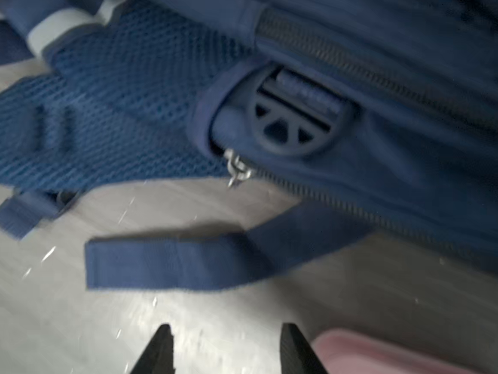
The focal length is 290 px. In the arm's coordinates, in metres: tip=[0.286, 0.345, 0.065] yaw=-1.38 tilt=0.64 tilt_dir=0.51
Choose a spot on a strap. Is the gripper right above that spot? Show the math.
Strap: pixel (227, 261)
Spot straight below the gripper: (258, 298)
Offset right in the picture: about -0.014 m
Offset up in the picture: about 0.016 m
Picture right, in the arm's axes = (cos(yaw), sin(yaw)) = (cos(-1.38), sin(-1.38)) = (0.190, -0.982)
Picture up, in the arm's axes = (-sin(yaw), cos(yaw)) = (0.982, 0.190)
Move = offset right * picture right + offset up * picture up = -0.014 * (0.190, -0.982) + 0.016 * (0.982, 0.190) = (0.013, 0.017) m
Goal = tip + move = (0.286, 0.345) + (0.013, 0.017) = (0.299, 0.362) m
Distance to move = sqrt(0.013^2 + 0.017^2) = 0.021 m
Lined up (within 0.02 m)? 0.021 >= 0.02, so no
